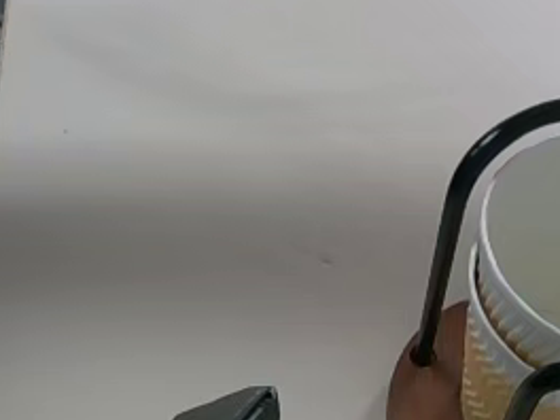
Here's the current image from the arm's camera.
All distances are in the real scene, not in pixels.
Operator: What is the direct line distance between the point at (554, 361) and the point at (215, 5)? Use a full sentence.
Robot: Measured in 3D, the distance from the point at (554, 361) to the point at (215, 5) is 288 millimetres.
Operator: which of the point at (554, 361) and the point at (215, 5) does the camera see from farther away
Use a full sentence.
Robot: Seen from the camera, of the point at (554, 361) and the point at (215, 5) the further one is the point at (215, 5).
Operator: How far is the point at (1, 117) from where the picture was taken? Use a full sentence.
Robot: Looking through the camera, the point at (1, 117) is about 401 millimetres away.
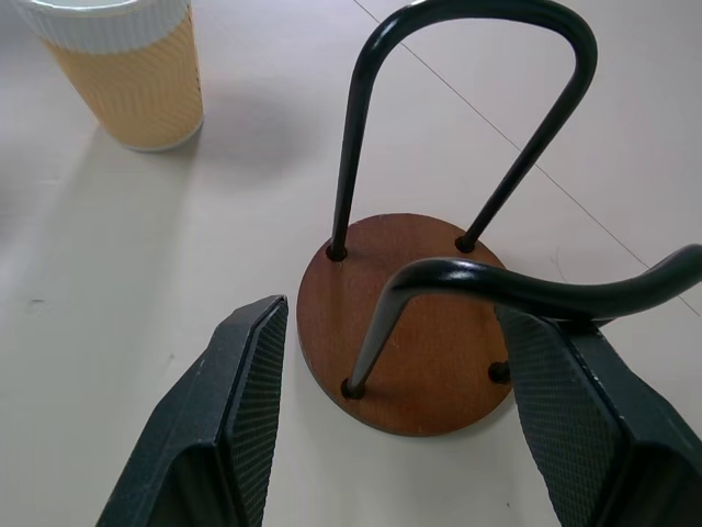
Operator: What is the direct line distance between the point at (227, 396) and the point at (610, 248)? Use a full sentence.
Robot: Measured in 3D, the distance from the point at (227, 396) to the point at (610, 248) is 241 millimetres.
Operator: which of the point at (190, 143) and the point at (227, 396) does the camera see from farther away
Use a full sentence.
Robot: Seen from the camera, of the point at (190, 143) and the point at (227, 396) the further one is the point at (190, 143).
Operator: How far is the point at (610, 248) from where the picture was taken? Use a full sentence.
Robot: Looking through the camera, the point at (610, 248) is about 239 millimetres away.
